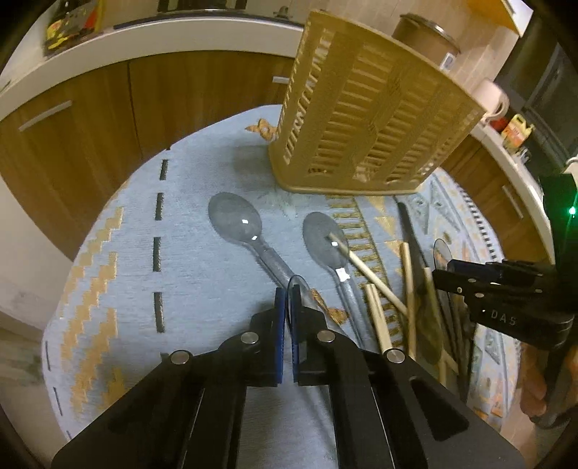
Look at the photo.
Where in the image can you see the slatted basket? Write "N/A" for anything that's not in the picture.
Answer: (369,126)
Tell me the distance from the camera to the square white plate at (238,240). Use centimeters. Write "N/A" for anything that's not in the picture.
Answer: N/A
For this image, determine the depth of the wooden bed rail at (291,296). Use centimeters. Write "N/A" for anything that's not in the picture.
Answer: N/A
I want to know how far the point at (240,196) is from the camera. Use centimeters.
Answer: Approx. 17.2cm.
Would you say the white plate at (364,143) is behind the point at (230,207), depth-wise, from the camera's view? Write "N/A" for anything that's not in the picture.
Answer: N/A
